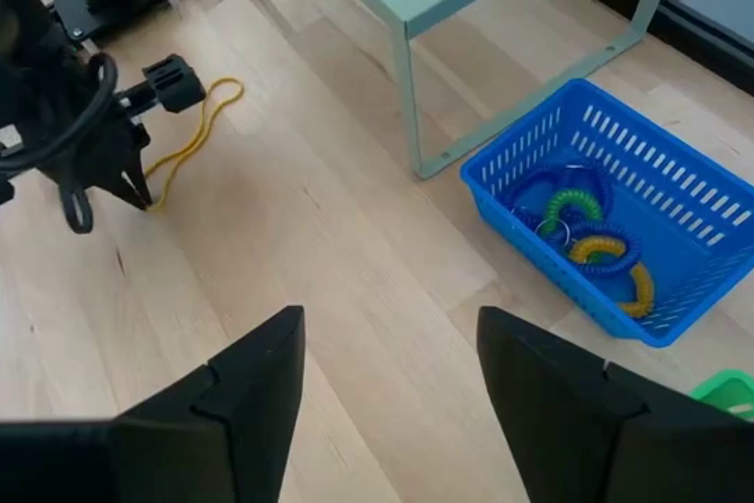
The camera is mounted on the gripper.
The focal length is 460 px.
> In gripper-forward terms, how far away is the blue basket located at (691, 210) from the tips?
18.7 centimetres
> sideways offset the blue basket vs gripper
20.8 centimetres to the right
